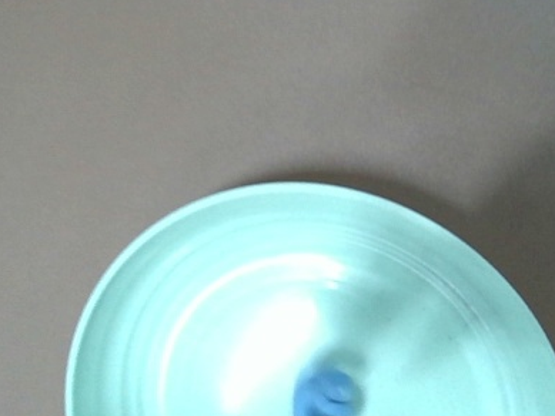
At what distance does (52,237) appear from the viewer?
260 mm

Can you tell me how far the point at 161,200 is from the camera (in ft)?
0.794

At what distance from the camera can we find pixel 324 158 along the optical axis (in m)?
0.219

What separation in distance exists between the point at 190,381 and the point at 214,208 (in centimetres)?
8.2

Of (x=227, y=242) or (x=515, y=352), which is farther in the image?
(x=227, y=242)

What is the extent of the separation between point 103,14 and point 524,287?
20.2cm

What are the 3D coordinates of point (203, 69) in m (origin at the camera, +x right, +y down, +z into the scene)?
(-0.029, -0.056, 0.231)

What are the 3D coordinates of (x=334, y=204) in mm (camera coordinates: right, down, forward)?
(21, -1, 201)

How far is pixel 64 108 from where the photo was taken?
9.92 inches

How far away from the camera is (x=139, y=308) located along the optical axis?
234 mm

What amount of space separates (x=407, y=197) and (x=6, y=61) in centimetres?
18.6

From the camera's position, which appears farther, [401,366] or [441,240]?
[401,366]

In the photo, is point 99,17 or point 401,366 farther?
point 99,17

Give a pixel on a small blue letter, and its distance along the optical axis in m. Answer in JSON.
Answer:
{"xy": [323, 402], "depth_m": 0.218}

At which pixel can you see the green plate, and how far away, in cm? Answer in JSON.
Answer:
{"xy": [140, 339], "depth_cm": 23.9}

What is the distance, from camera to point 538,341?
17.7 cm

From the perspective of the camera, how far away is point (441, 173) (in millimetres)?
207

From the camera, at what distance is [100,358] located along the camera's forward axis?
233mm
